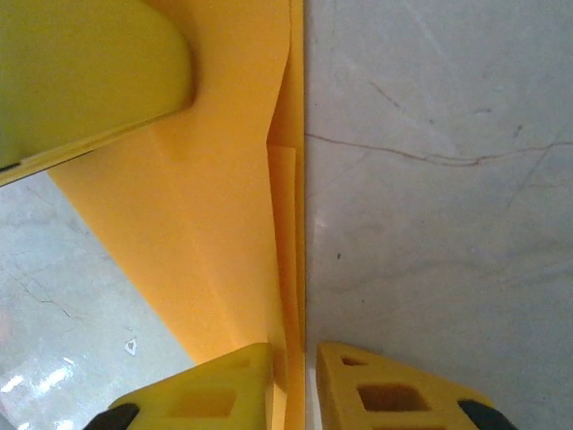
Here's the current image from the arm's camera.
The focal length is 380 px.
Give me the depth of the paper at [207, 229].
around 3.7 inches
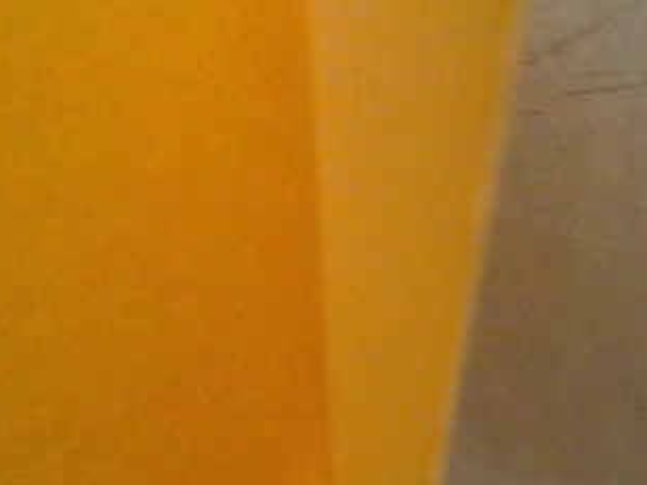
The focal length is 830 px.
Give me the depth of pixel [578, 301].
around 3.5 inches
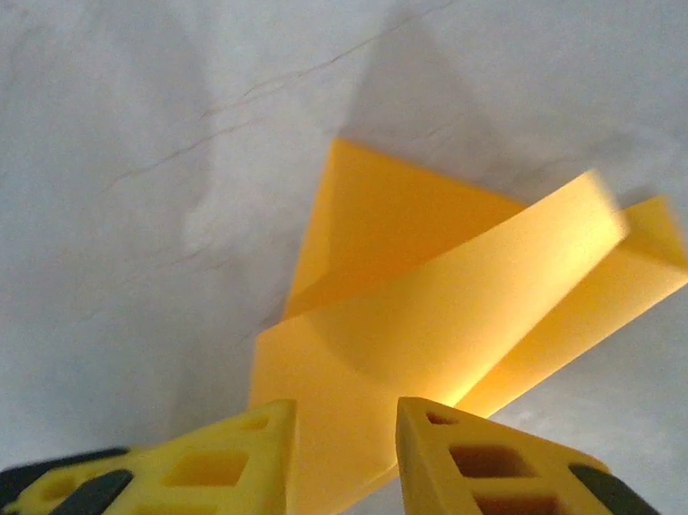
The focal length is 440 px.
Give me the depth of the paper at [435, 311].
around 4.0 inches
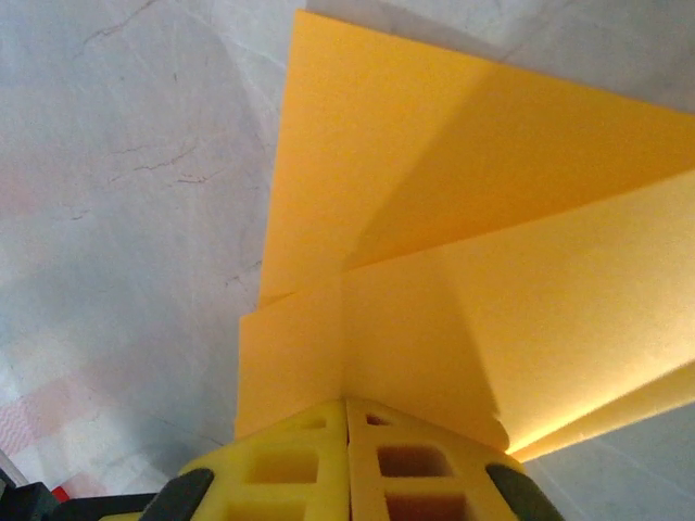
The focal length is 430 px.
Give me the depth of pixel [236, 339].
around 4.4 inches
